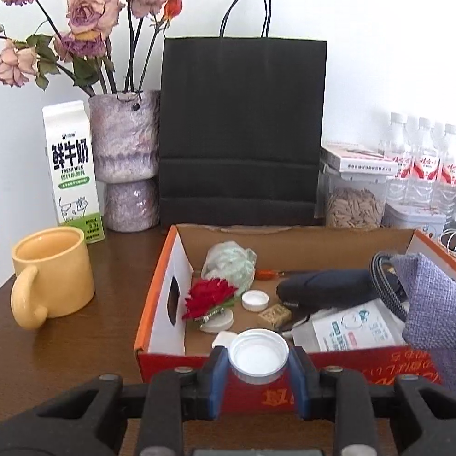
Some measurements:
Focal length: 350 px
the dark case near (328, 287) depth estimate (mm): 304
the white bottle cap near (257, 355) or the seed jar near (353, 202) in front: white bottle cap
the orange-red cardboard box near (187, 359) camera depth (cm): 21.5
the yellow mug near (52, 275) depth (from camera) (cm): 32.3
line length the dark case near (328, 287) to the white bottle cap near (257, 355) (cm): 17.3
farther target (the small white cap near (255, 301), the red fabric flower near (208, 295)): small white cap
